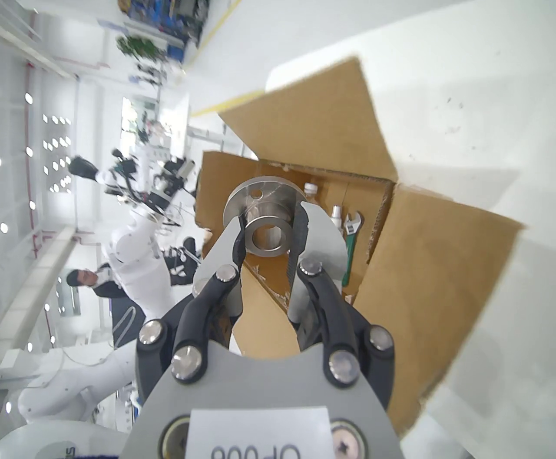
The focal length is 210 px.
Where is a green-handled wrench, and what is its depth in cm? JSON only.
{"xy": [352, 227], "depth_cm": 41.3}
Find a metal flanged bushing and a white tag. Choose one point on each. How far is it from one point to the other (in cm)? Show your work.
Metal flanged bushing: pixel (267, 201), depth ≈ 12.8 cm
White tag: pixel (290, 432), depth ≈ 4.7 cm
Offset across the image ≈ 6.3 cm
Depth offset = 12.8 - 4.7 = 8.1 cm
Distance = sqrt(offset across the image^2 + depth offset^2) = sqrt(6.3^2 + 8.1^2) = 10.3 cm
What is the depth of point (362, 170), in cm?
21.9
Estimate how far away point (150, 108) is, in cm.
631.9
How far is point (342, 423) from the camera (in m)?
0.049
